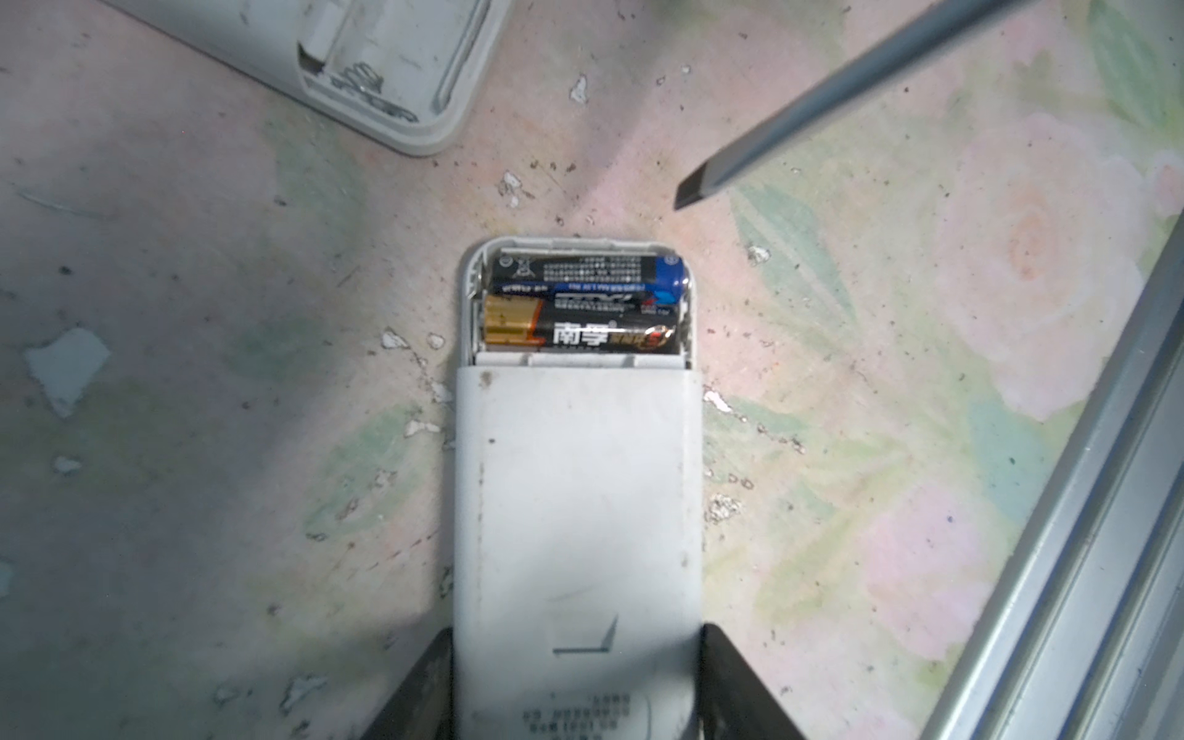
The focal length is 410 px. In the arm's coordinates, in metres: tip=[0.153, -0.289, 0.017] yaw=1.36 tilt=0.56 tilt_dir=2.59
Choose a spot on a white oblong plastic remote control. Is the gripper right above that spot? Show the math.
White oblong plastic remote control: pixel (577, 500)
Where the gripper would land: (572, 645)
Offset right in the image ≈ -0.002 m
Offset up in the image ≈ 0.032 m
Image right, in the arm's axes = (cos(yaw), sin(yaw)) = (cos(1.36), sin(1.36)) = (0.209, 0.978)
Image up, in the arm's axes = (-sin(yaw), cos(yaw)) = (-0.978, 0.209)
Move = offset right · image right + offset up · image up = -0.002 · (0.209, 0.978) + 0.032 · (-0.978, 0.209) = (-0.032, 0.005) m
Goal = tip + move = (0.153, -0.289) + (-0.032, 0.005) = (0.121, -0.284) m
Length of the move = √((-0.032)² + 0.005²) = 0.032 m
Lined up (within 0.02 m)? 0.032 ≥ 0.02, so no
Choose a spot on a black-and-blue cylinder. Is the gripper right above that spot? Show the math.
Black-and-blue cylinder: pixel (589, 272)
Where the gripper would land: (572, 645)
Offset right in the image ≈ 0.003 m
Offset up in the image ≈ 0.078 m
Image right, in the arm's axes = (cos(yaw), sin(yaw)) = (cos(1.36), sin(1.36)) = (0.209, 0.978)
Image up, in the arm's axes = (-sin(yaw), cos(yaw)) = (-0.978, 0.209)
Move = offset right · image right + offset up · image up = 0.003 · (0.209, 0.978) + 0.078 · (-0.978, 0.209) = (-0.076, 0.019) m
Goal = tip + move = (0.153, -0.289) + (-0.076, 0.019) = (0.077, -0.270) m
Length of the move = √((-0.076)² + 0.019²) = 0.078 m
Lined up (within 0.02 m)? 0.078 ≥ 0.02, so no
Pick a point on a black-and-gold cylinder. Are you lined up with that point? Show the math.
Black-and-gold cylinder: pixel (577, 333)
Where the gripper would land: (572, 645)
Offset right in the image ≈ -0.001 m
Offset up in the image ≈ 0.065 m
Image right, in the arm's axes = (cos(yaw), sin(yaw)) = (cos(1.36), sin(1.36)) = (0.209, 0.978)
Image up, in the arm's axes = (-sin(yaw), cos(yaw)) = (-0.978, 0.209)
Move = offset right · image right + offset up · image up = -0.001 · (0.209, 0.978) + 0.065 · (-0.978, 0.209) = (-0.064, 0.013) m
Goal = tip + move = (0.153, -0.289) + (-0.064, 0.013) = (0.089, -0.276) m
Length of the move = √((-0.064)² + 0.013²) = 0.065 m
Lined up (within 0.02 m)? 0.065 ≥ 0.02, so no
